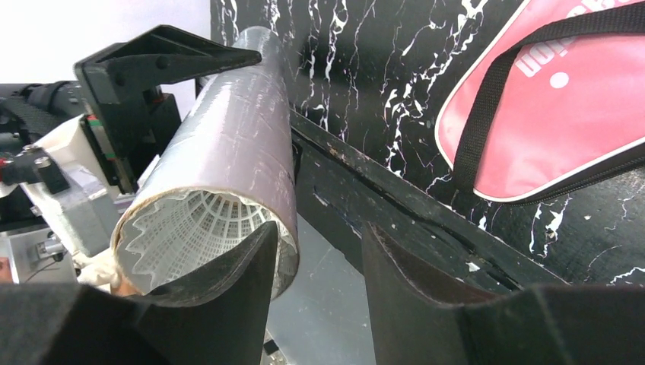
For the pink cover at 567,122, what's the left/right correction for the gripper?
Taken left-right from the claw, the pink cover at 567,122 is located 16cm to the right.

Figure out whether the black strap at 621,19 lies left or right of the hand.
In this image, the black strap at 621,19 sits on the gripper's right.

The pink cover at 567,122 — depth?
The pink cover at 567,122 lies at roughly 21cm from the camera.

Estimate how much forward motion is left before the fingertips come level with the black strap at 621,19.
The fingertips would draw even with the black strap at 621,19 after a forward move of 11cm.

